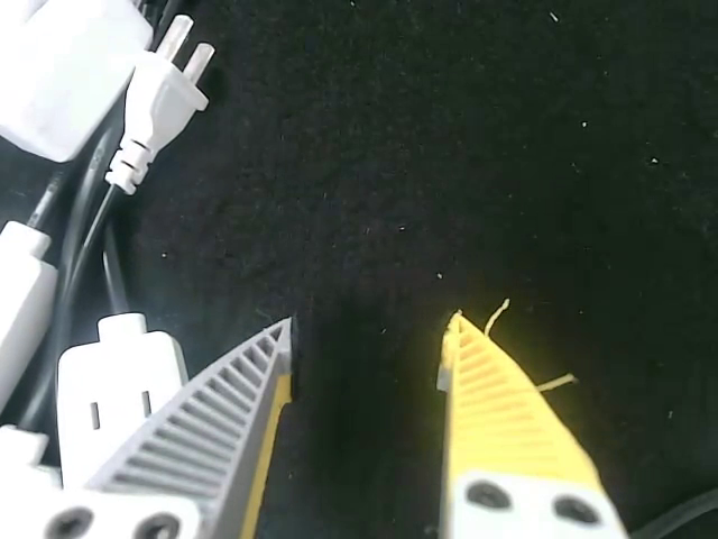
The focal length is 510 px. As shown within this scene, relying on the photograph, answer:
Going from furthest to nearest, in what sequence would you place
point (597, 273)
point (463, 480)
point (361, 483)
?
point (597, 273)
point (361, 483)
point (463, 480)

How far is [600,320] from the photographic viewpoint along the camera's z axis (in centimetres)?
15.8

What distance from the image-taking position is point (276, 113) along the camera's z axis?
0.546ft

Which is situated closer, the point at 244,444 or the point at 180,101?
the point at 244,444

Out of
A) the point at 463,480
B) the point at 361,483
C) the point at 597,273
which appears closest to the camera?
the point at 463,480

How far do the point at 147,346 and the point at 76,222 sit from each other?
41 mm

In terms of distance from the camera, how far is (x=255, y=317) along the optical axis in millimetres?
150

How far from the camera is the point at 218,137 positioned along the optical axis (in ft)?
0.53

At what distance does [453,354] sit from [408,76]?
0.328 feet

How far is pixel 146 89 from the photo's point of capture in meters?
0.14

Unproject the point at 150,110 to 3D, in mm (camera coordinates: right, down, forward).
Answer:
(-55, -43, 144)

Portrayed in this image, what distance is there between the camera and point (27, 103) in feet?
0.42

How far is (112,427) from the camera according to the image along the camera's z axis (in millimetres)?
122

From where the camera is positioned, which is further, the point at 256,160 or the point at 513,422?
the point at 256,160

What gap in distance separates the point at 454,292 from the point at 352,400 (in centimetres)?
4.5

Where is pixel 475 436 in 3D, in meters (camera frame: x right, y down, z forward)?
(0.023, 0.031, 0.093)

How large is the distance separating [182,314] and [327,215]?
0.05 metres

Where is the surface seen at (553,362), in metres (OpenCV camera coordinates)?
(0.062, 0.030, 0.154)

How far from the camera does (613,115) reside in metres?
0.18

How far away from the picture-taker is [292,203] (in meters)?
0.16

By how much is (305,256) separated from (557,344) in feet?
0.27

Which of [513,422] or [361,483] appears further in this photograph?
[361,483]

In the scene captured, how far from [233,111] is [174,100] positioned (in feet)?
0.07
